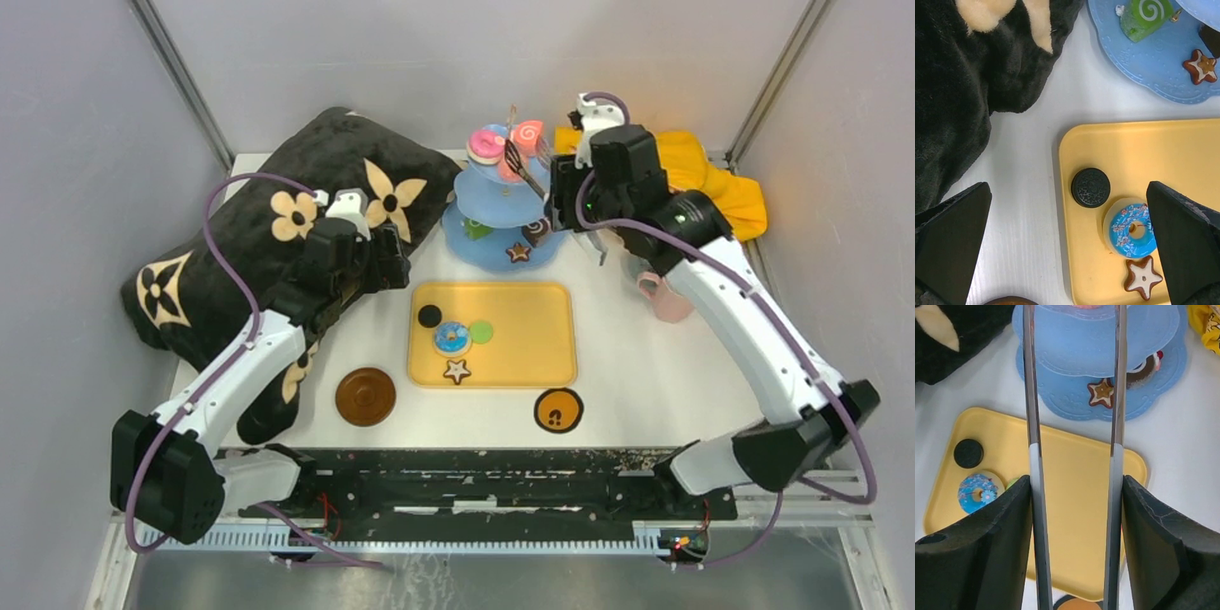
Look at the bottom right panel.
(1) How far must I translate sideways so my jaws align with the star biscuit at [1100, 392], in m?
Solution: 0.031 metres right
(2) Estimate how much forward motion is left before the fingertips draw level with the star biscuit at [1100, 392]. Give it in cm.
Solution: ~26.6 centimetres
